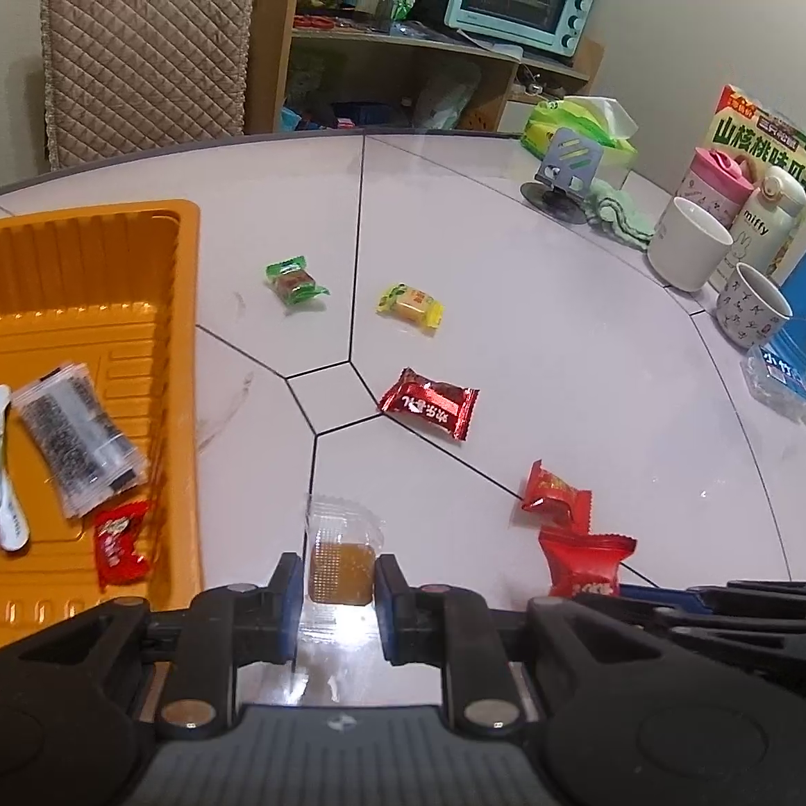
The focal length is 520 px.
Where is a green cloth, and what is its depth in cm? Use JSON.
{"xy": [622, 209], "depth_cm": 49.3}
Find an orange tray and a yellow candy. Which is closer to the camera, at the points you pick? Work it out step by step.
Orange tray: at (188, 292), depth: about 25.0 cm
Yellow candy: at (412, 304), depth: about 35.3 cm
Comparison: 25.0 < 35.3
Closer to the camera: orange tray
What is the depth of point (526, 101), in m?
1.06
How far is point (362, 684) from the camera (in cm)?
22.0
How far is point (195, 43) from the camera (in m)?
0.79
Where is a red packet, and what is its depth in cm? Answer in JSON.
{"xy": [427, 403], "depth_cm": 30.2}
